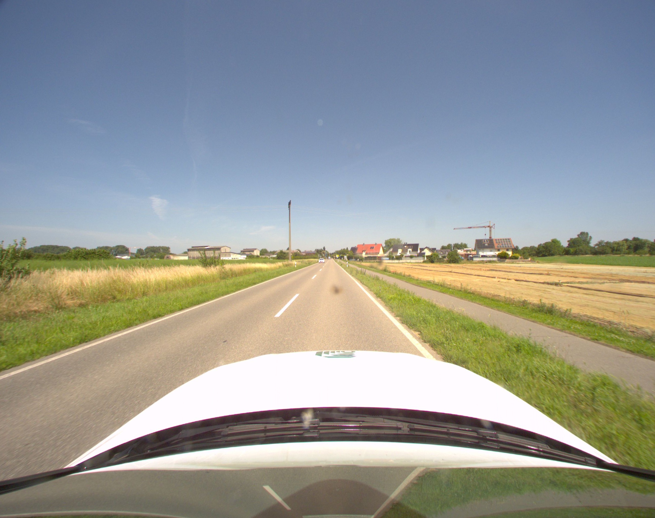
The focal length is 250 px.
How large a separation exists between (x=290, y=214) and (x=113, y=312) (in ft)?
129

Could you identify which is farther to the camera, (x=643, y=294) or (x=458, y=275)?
(x=458, y=275)

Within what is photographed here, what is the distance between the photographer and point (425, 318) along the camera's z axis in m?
5.59

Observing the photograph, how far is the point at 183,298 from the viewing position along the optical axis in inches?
360

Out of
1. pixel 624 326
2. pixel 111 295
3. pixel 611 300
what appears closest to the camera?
pixel 624 326

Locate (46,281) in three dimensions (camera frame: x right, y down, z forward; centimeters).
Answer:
(-1105, 93, 948)

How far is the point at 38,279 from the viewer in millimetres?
9996

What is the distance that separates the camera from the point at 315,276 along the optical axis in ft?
67.9

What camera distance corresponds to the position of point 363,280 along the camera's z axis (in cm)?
1542

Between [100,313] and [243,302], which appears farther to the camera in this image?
[243,302]

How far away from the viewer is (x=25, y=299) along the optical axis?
728 cm

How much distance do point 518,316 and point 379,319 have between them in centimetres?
555

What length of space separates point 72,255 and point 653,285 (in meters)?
67.4

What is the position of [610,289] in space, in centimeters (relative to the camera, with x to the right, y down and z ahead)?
(1859, 208, 1634)

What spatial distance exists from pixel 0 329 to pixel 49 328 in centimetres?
98

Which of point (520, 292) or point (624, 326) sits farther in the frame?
point (520, 292)

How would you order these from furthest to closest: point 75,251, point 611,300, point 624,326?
point 75,251
point 611,300
point 624,326

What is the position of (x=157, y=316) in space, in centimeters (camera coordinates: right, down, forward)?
(-483, 160, 677)

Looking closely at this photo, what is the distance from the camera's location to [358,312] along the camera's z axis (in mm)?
6928

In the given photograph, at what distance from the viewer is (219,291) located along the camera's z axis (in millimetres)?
11489

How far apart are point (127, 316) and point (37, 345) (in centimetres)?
182

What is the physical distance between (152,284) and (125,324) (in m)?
6.76

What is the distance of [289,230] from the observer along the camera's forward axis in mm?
45032
